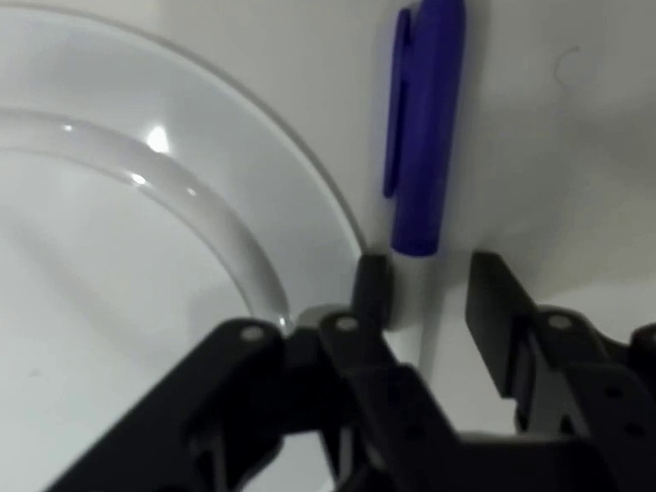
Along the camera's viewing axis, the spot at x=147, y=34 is 15 centimeters out.
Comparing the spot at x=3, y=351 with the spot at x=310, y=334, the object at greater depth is the spot at x=3, y=351.
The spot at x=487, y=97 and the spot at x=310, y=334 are 7 centimeters apart.
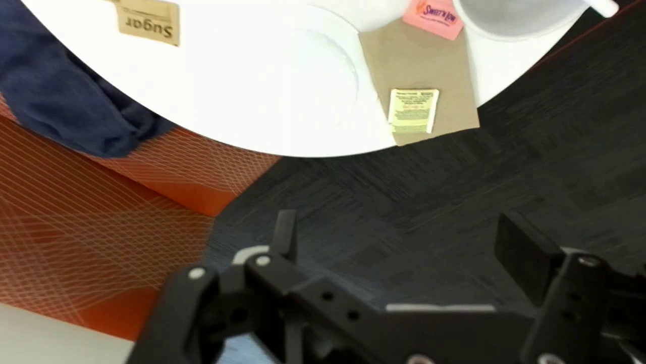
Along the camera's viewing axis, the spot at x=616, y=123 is 137 centimeters out.
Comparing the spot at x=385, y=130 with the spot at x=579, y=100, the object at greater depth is the spot at x=579, y=100.
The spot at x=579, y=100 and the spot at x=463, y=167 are 47 centimeters apart.
